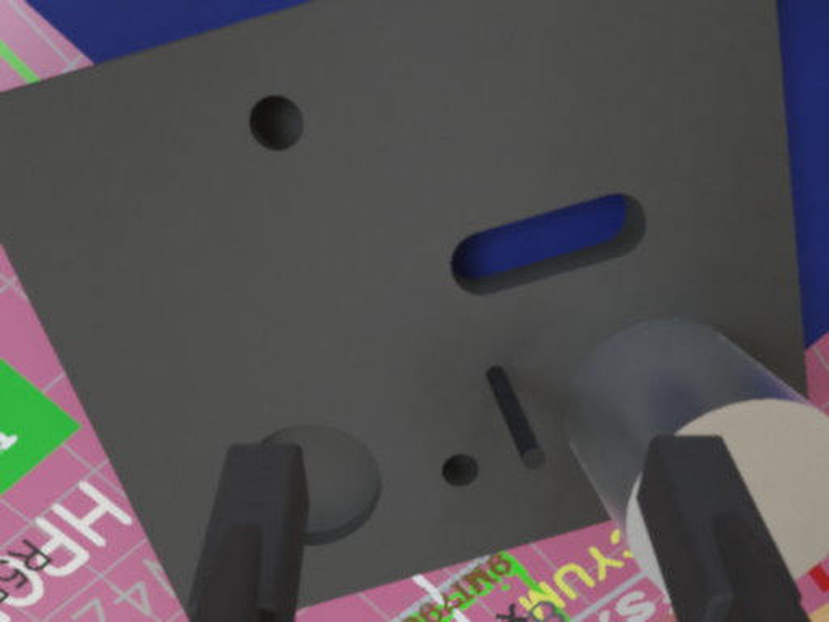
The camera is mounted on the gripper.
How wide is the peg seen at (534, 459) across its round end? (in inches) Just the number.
0.2
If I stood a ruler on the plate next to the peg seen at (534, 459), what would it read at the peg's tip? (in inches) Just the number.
1.6
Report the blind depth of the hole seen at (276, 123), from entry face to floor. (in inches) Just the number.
0.4
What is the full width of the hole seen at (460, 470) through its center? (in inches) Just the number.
0.4
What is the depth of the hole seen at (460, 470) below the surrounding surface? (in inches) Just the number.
0.4
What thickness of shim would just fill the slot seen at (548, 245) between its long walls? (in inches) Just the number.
0.6
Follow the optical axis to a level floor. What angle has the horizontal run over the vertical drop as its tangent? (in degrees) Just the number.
21
